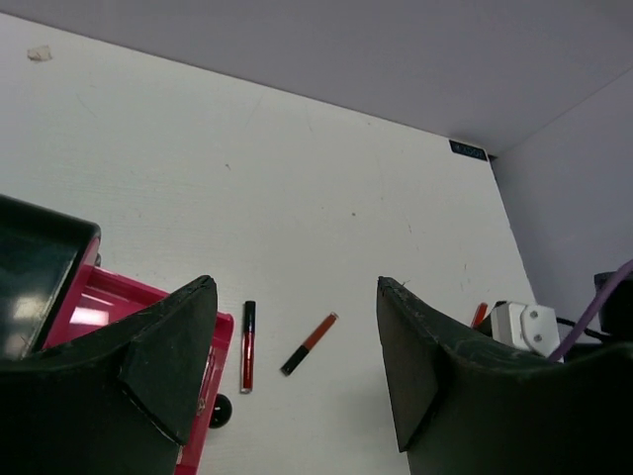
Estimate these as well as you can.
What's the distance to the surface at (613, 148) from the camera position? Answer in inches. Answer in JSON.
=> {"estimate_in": 27}
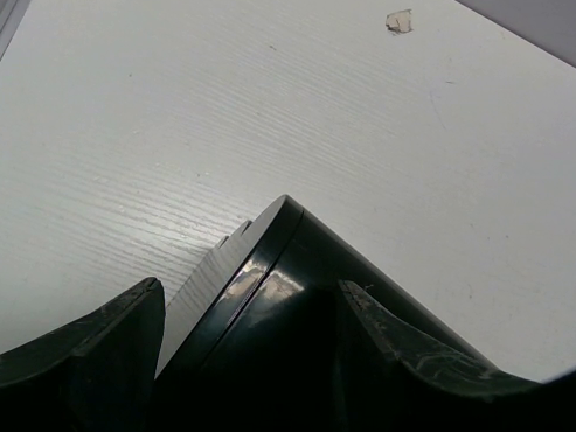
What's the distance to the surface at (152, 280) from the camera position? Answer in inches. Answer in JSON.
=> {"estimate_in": 6}
